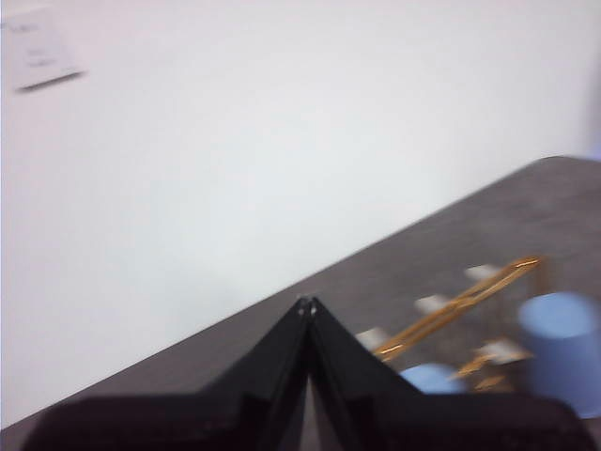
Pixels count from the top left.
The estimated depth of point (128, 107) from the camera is 62.8 cm.
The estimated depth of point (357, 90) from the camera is 77.8 cm.
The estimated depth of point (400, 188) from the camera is 89.1 cm.
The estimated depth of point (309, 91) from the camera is 73.9 cm.
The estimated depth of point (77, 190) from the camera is 63.4 cm.
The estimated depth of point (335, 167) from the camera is 80.8 cm.
